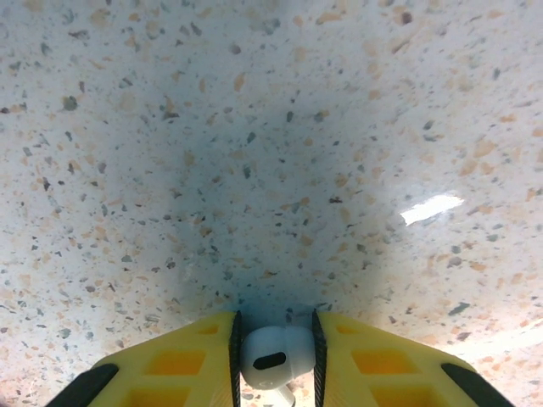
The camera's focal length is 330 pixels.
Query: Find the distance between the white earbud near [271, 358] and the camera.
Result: Approx. 8.3 centimeters.
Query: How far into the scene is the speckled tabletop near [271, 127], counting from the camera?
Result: Approx. 7.5 centimeters.
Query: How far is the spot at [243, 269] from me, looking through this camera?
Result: Approx. 8.8 centimeters.
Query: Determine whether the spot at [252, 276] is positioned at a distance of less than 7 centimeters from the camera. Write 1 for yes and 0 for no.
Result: 0
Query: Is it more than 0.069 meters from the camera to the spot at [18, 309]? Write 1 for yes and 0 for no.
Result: 1
